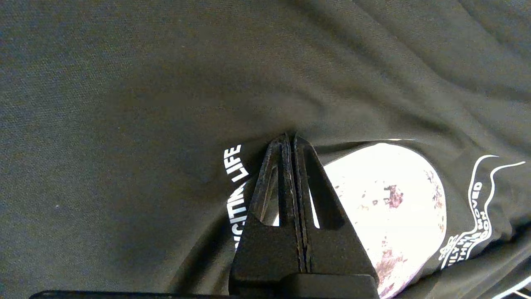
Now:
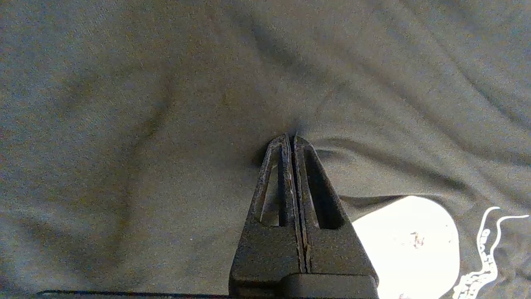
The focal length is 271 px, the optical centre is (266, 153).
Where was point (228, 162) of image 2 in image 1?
[99, 95]
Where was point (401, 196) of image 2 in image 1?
[366, 141]
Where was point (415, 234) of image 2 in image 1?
[391, 189]
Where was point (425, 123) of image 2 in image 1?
[388, 43]
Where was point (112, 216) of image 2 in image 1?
out of view
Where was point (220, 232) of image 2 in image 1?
[106, 195]
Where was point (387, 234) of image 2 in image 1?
[352, 190]
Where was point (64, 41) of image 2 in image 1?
out of view
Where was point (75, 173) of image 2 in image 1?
out of view
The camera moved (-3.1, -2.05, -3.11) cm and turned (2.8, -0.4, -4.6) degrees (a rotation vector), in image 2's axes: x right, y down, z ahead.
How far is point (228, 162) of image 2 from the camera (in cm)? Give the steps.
Match in image 1: (99, 95)
Lens distortion: small
Without the rotation = (99, 95) rotated by (-2.8, 0.4, 4.6) degrees = (108, 96)
Parallax in x = 108 − 228 = -120 px
Pixels from centre = 108 − 266 = -158 px
Depth = (focal length × move right − pixels from centre × move ahead) ÷ parallax = (271 × (-3.1) − (-158) × (-3.11)) ÷ (-120) = (-840.1 − 491.38) ÷ (-120) = -1331.48 ÷ (-120) = 11.1 cm
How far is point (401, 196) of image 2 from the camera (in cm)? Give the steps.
Match in image 1: (366, 141)
Lens distortion: small
Without the rotation = (366, 141) rotated by (-2.8, 0.4, 4.6) degrees = (368, 162)
Parallax in y = 162 − 196 = -34 px
Pixels from centre = 162 − 153 = 9 px
Depth = (focal length × move down − pixels from centre × move ahead) ÷ parallax = (271 × (-2.05) − 9 × (-3.11)) ÷ (-34) = (-555.55 − (-27.99)) ÷ (-34) = -527.56 ÷ (-34) = 15.5 cm
